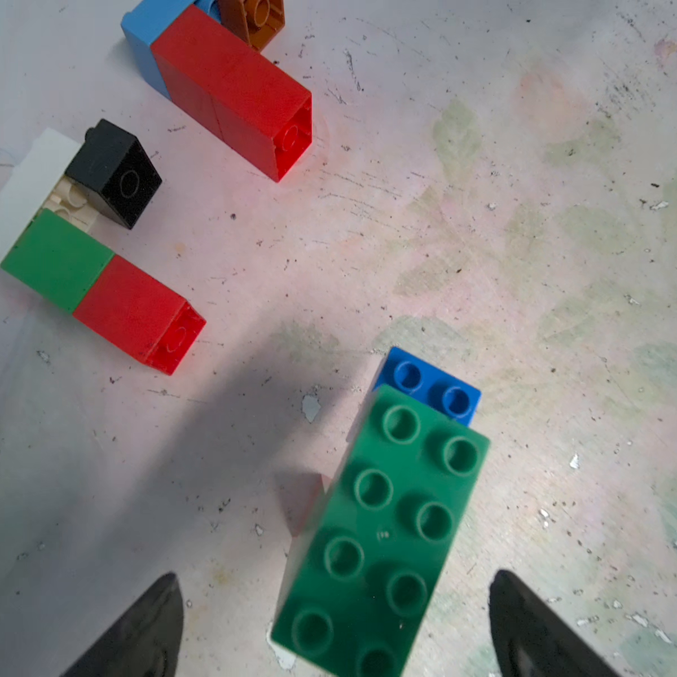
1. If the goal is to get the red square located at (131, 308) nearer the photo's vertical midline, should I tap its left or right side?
left
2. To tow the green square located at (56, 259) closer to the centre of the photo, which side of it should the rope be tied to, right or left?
right
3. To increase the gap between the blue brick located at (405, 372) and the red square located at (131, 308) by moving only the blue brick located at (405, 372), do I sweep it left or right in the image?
right
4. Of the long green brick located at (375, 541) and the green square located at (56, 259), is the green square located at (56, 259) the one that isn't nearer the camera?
yes
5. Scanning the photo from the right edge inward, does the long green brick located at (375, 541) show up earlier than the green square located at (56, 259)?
yes
